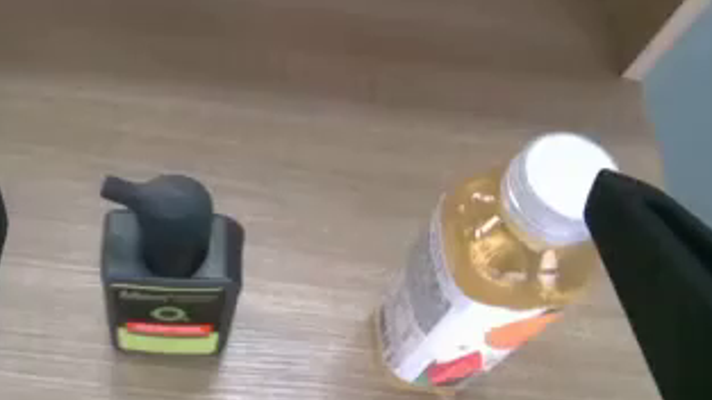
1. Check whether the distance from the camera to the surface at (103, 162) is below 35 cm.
no
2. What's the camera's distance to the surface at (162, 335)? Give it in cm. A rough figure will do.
37 cm, roughly.
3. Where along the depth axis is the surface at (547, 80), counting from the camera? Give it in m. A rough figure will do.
Its depth is about 0.57 m.
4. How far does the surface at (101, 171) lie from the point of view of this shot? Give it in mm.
The surface at (101, 171) sits about 441 mm away.
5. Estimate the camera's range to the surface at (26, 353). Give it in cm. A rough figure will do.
38 cm or so.
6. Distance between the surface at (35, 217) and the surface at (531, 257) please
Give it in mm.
Somewhere around 277 mm.
